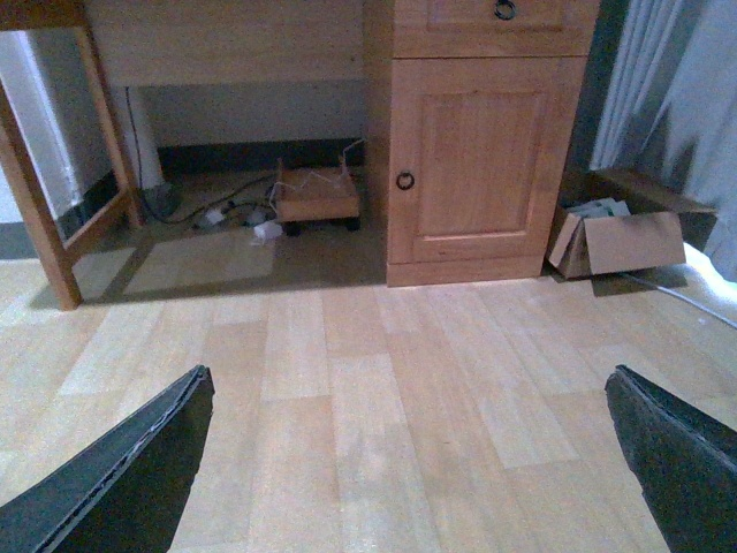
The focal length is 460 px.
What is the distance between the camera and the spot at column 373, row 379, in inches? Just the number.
34.9

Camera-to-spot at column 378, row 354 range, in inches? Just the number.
37.4

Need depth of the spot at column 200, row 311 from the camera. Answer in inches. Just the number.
42.8

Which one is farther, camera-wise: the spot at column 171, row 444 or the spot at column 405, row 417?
spot at column 405, row 417

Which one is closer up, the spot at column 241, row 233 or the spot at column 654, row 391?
spot at column 654, row 391

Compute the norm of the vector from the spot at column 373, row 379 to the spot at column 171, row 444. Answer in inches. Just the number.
32.4

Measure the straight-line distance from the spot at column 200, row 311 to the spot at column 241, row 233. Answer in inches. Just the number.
16.7

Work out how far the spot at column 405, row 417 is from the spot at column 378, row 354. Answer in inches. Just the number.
6.9

